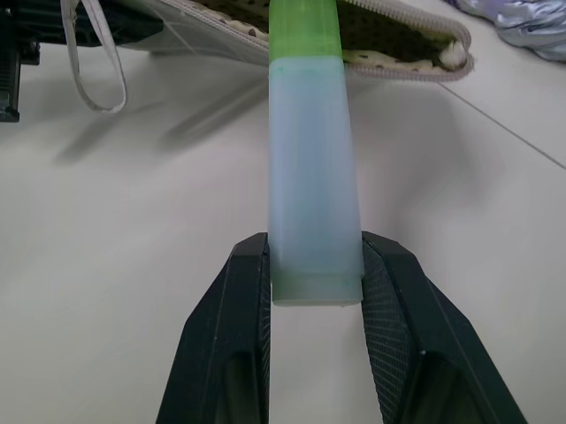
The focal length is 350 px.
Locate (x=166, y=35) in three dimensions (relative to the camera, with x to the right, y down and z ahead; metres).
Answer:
(-0.069, -0.109, 0.215)

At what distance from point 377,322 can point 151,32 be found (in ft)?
0.67

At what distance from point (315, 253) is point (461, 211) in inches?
5.97

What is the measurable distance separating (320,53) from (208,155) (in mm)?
131

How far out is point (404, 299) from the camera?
64 mm

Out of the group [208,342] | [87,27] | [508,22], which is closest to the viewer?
[208,342]

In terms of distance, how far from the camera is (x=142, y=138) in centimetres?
22.8

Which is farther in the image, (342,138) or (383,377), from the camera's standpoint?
(342,138)

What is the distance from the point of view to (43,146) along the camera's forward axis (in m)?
0.22

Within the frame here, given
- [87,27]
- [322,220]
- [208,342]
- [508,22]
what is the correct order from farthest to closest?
1. [508,22]
2. [87,27]
3. [322,220]
4. [208,342]

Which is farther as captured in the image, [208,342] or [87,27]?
[87,27]

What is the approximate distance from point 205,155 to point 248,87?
0.07 metres

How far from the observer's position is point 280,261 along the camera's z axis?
3.41 inches

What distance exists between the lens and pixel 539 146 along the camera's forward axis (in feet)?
0.78

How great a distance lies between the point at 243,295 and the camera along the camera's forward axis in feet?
0.22

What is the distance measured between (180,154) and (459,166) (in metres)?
0.18

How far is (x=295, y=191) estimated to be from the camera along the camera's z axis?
0.300 feet

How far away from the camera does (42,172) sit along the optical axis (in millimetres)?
213

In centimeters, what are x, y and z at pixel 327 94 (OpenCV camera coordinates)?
(1.4, -3.4, 10.1)

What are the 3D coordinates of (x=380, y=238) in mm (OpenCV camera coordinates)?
(25, 7, 87)

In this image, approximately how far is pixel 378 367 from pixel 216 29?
15.3cm

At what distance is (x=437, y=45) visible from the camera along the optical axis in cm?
14.8

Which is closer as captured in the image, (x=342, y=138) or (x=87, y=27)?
(x=342, y=138)
